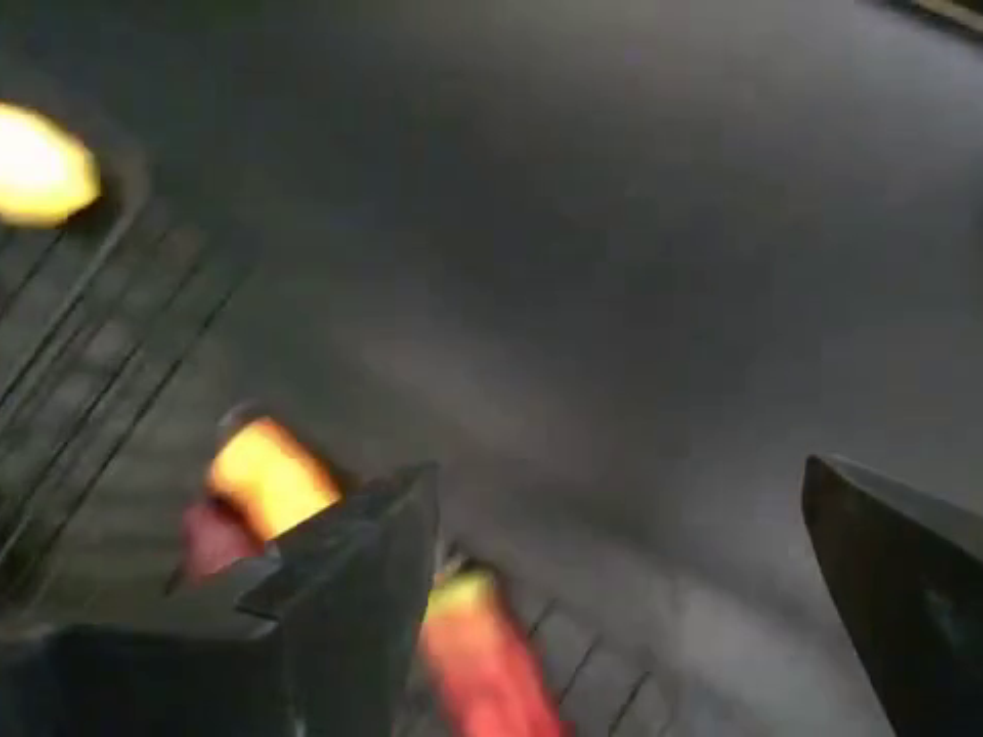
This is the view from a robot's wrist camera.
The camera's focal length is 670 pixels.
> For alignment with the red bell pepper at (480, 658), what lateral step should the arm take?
It's 0.051 m to the left.
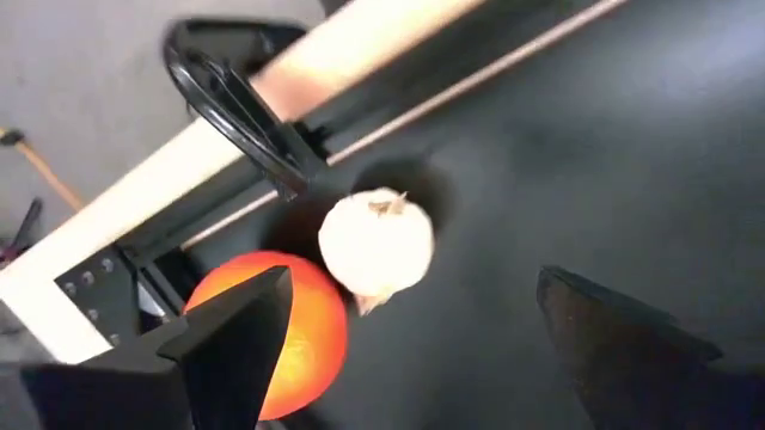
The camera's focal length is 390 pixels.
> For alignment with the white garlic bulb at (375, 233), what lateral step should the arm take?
It's 0.014 m to the left.
